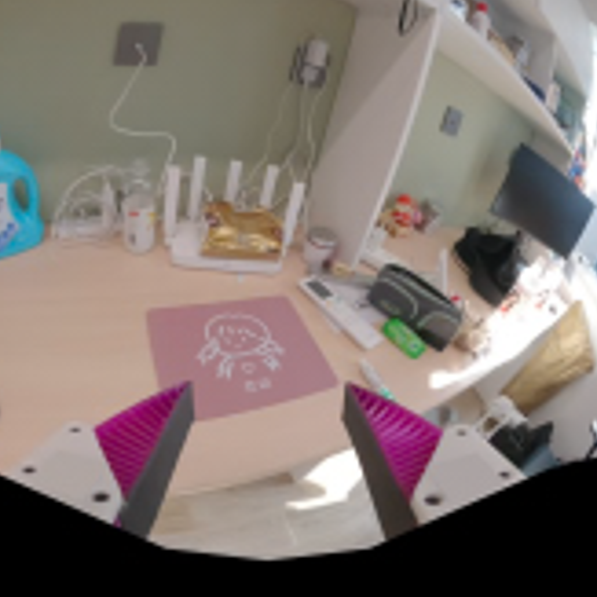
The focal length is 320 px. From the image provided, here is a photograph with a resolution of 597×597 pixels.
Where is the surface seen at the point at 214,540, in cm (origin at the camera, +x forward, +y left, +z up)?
(79.6, 24.7, -81.2)

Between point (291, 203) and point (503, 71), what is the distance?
66.7cm

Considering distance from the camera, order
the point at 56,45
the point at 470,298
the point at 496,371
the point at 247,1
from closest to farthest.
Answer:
1. the point at 56,45
2. the point at 247,1
3. the point at 470,298
4. the point at 496,371

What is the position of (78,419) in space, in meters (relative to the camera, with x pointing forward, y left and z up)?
(0.313, 0.271, -0.162)

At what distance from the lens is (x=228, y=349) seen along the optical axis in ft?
1.570

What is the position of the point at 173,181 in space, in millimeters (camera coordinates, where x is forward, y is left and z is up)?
(523, 224, 211)

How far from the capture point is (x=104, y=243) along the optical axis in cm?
57.4

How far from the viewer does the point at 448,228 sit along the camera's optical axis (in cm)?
121.6

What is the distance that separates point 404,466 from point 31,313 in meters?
0.560

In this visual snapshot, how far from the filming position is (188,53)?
46.1 centimetres

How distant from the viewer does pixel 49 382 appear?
1.075 feet

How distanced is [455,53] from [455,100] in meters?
0.237

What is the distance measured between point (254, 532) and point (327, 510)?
0.923 ft

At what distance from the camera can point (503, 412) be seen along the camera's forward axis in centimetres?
138.6

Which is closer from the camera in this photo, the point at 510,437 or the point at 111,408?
the point at 111,408

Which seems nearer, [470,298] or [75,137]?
[75,137]

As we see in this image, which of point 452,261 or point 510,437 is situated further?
point 510,437

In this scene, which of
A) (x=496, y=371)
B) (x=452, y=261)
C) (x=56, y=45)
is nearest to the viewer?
(x=56, y=45)

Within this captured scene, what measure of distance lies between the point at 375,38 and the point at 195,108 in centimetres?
41.9

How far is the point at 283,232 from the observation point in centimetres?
59.3

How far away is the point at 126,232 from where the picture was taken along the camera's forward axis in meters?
0.544

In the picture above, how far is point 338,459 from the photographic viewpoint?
3.822 ft

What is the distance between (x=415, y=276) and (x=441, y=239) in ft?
1.882
